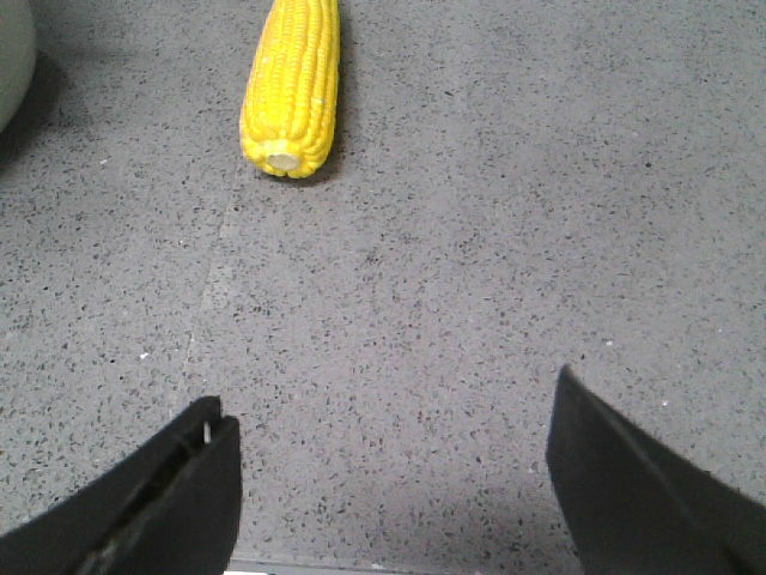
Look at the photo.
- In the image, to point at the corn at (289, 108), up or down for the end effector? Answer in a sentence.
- Aiming the end effector at the corn at (289, 108) requires, in the camera image, a move up.
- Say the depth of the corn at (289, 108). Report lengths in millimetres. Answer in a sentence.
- Seen from the camera, the corn at (289, 108) lies at a depth of 311 mm.
